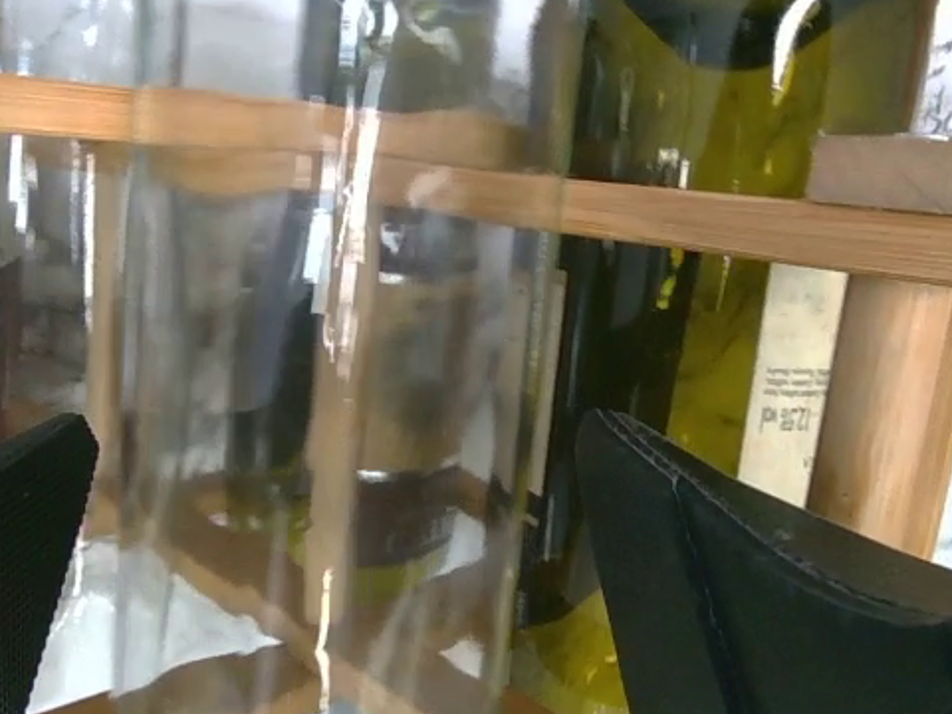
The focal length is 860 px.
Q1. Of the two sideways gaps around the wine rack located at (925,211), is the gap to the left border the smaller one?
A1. no

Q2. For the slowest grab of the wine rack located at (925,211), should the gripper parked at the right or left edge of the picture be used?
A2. left

